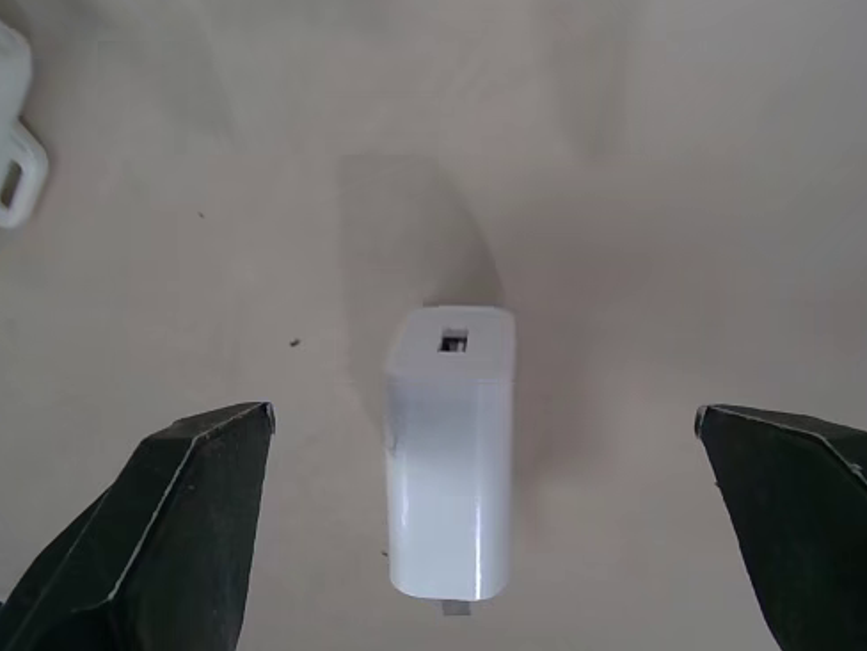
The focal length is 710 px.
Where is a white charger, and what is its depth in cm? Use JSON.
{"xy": [448, 370], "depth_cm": 11.9}
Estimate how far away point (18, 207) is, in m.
0.149
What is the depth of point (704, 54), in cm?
12.7
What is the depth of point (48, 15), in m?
0.133
